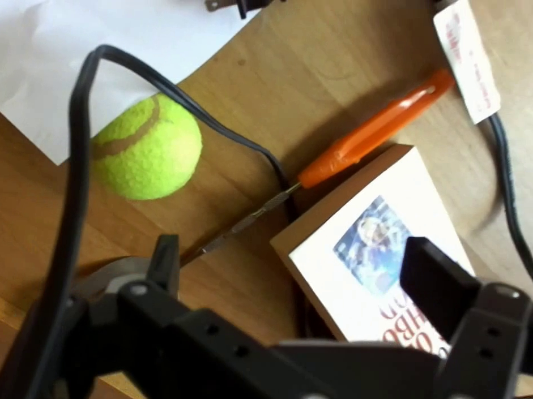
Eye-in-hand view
1. If the arm must stay on the far side of the orange handle located at 399,114 from the tennis ball located at 147,145, which side of the orange handle located at 399,114 should it be on, left or right?
right
2. Which one, the orange handle located at 399,114 or the tennis ball located at 147,145, is not the rightmost of the two?
the tennis ball
